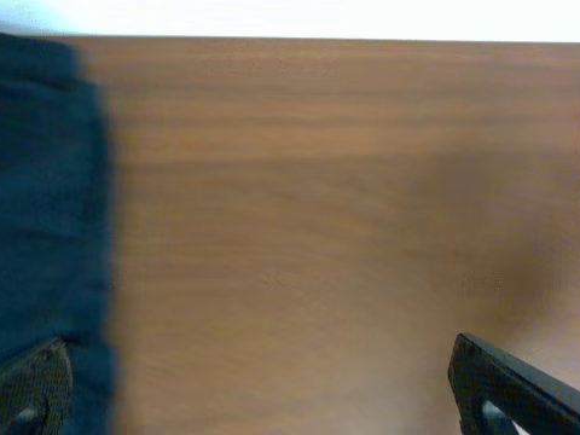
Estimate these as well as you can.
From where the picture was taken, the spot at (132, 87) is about three hundred ninety-one millimetres away.
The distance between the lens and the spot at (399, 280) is three hundred ninety-four millimetres.
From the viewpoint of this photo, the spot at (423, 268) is four hundred three millimetres away.
